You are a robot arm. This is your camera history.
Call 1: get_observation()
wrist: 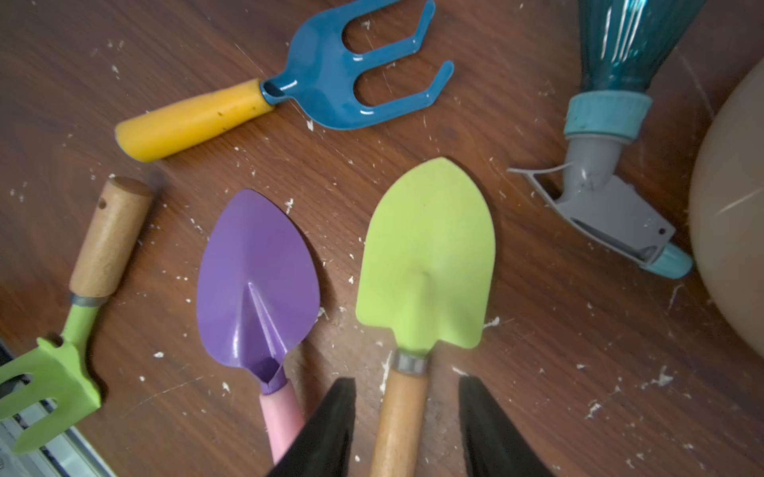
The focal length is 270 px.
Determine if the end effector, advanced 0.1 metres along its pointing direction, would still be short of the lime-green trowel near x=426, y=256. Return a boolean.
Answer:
false
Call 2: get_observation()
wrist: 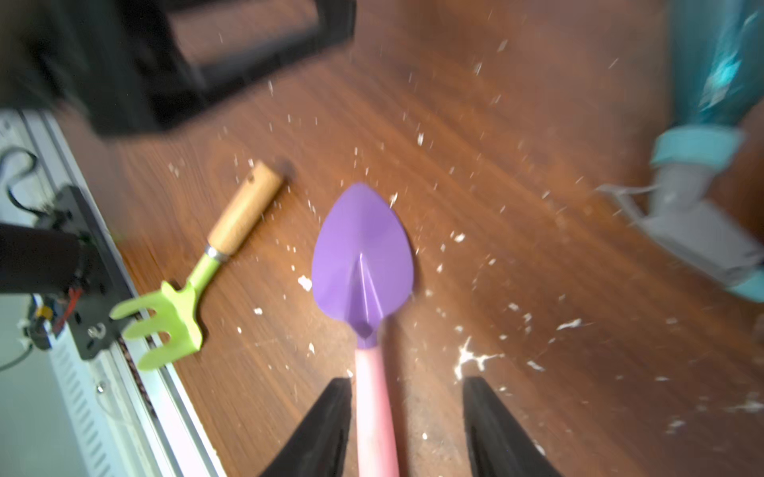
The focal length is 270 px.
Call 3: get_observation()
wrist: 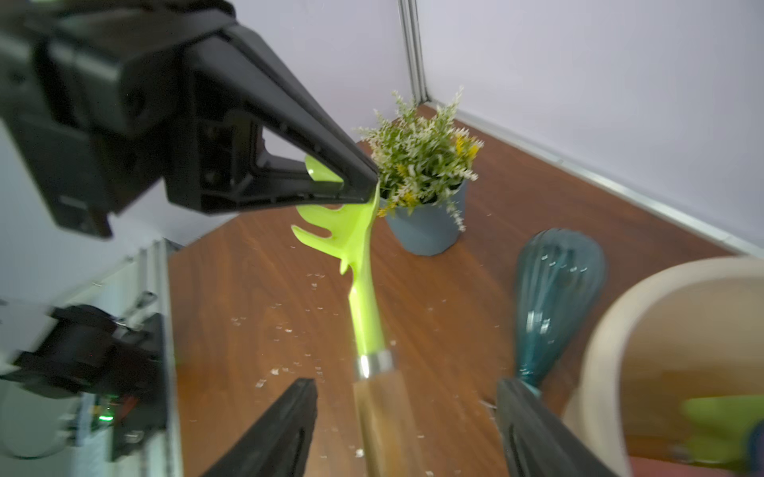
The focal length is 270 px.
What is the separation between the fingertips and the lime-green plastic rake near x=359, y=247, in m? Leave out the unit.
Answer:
0.075
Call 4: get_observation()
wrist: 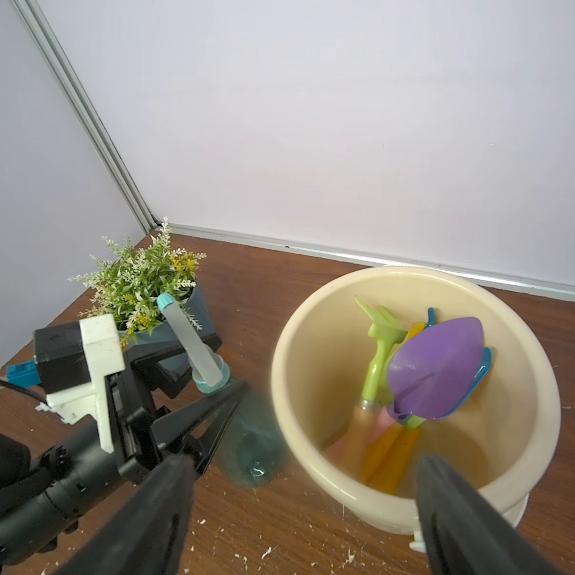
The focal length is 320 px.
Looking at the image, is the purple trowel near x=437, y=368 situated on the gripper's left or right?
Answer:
right
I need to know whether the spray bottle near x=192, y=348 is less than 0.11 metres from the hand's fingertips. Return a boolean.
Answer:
false
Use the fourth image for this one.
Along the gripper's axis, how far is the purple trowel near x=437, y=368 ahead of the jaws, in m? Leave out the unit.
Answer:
0.181
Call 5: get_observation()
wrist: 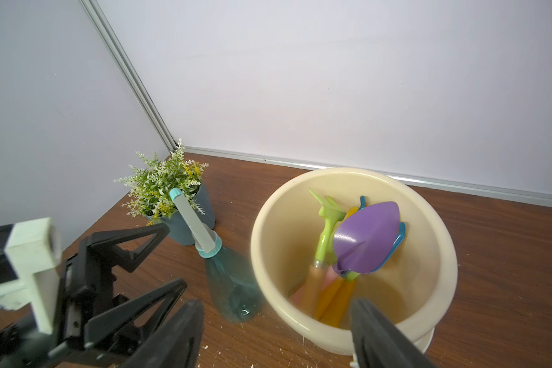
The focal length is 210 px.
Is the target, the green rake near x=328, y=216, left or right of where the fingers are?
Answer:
right
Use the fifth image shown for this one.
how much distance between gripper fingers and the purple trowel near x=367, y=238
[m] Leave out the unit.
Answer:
0.234
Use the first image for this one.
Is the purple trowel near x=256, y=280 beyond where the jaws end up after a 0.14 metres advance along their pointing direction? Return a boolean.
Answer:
false
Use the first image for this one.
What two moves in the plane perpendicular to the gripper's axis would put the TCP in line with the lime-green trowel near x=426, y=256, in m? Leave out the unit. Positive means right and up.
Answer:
(0.015, 0.006)
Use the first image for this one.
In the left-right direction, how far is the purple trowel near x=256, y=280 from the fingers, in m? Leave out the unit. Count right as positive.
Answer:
-0.093
